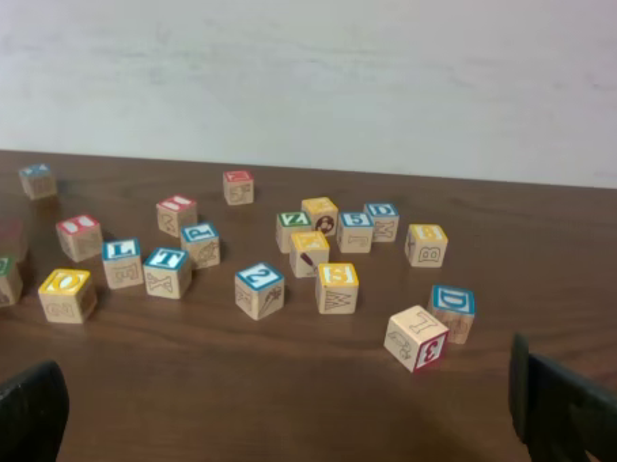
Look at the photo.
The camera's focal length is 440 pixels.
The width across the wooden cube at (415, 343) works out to 46 mm.
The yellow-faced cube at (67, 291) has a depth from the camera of 328 mm.
